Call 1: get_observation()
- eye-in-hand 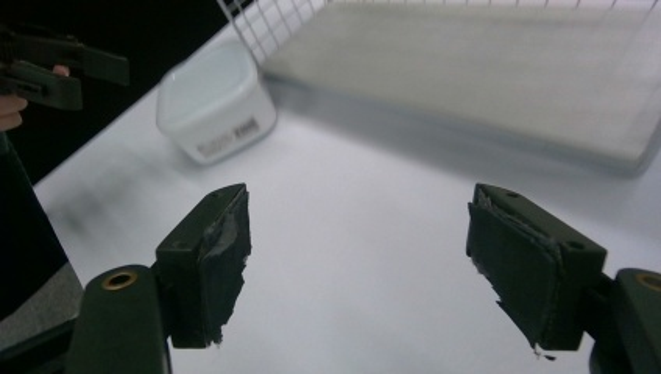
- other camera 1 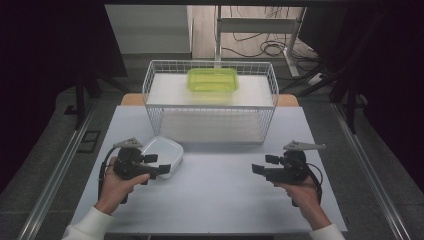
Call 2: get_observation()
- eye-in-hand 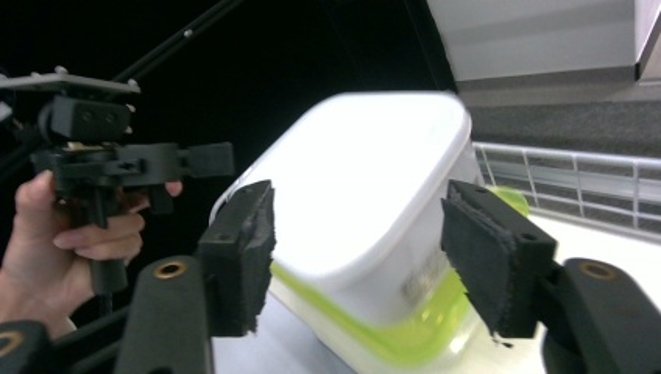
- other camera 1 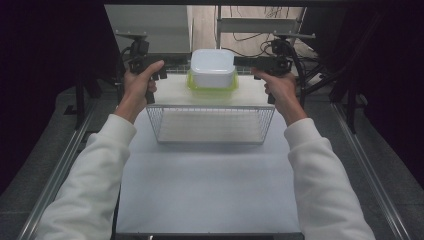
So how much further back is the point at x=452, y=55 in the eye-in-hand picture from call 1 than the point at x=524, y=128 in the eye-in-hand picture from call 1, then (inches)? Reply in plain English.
Measured from the camera, the point at x=452, y=55 in the eye-in-hand picture from call 1 sits behind the point at x=524, y=128 in the eye-in-hand picture from call 1 by 3.0 inches.

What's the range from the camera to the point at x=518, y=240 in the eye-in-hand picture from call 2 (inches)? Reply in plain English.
Looking through the camera, the point at x=518, y=240 in the eye-in-hand picture from call 2 is about 2.7 inches away.

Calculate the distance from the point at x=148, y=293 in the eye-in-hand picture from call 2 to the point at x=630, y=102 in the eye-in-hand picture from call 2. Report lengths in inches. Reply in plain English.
The point at x=148, y=293 in the eye-in-hand picture from call 2 and the point at x=630, y=102 in the eye-in-hand picture from call 2 sit about 69.2 inches from each other.

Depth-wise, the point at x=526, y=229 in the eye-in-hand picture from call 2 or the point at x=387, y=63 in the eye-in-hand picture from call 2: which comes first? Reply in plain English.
In the depth comparison of the point at x=526, y=229 in the eye-in-hand picture from call 2 and the point at x=387, y=63 in the eye-in-hand picture from call 2, the closer one is the point at x=526, y=229 in the eye-in-hand picture from call 2.

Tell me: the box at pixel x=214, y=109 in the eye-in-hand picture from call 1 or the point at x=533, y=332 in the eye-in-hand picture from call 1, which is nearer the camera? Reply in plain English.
Between the box at pixel x=214, y=109 in the eye-in-hand picture from call 1 and the point at x=533, y=332 in the eye-in-hand picture from call 1, the one more in the foreground is the point at x=533, y=332 in the eye-in-hand picture from call 1.

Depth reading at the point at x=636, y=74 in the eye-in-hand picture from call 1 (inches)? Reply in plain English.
Seen from the camera, the point at x=636, y=74 in the eye-in-hand picture from call 1 lies at a depth of 9.4 inches.

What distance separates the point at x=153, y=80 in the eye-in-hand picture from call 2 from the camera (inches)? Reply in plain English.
The camera sees the point at x=153, y=80 in the eye-in-hand picture from call 2 at a depth of 40.2 inches.

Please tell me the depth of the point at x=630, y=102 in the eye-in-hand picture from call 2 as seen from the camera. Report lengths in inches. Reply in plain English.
The scene depth at the point at x=630, y=102 in the eye-in-hand picture from call 2 is 51.2 inches.

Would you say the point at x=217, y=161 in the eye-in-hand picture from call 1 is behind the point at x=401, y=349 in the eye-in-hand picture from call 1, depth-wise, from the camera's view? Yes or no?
Yes

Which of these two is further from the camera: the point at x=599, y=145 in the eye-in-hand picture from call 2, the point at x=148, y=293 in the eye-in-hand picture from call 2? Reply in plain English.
As for the point at x=599, y=145 in the eye-in-hand picture from call 2 and the point at x=148, y=293 in the eye-in-hand picture from call 2, the farther away is the point at x=599, y=145 in the eye-in-hand picture from call 2.

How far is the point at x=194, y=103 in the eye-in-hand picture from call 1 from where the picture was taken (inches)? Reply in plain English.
Seen from the camera, the point at x=194, y=103 in the eye-in-hand picture from call 1 lies at a depth of 13.0 inches.

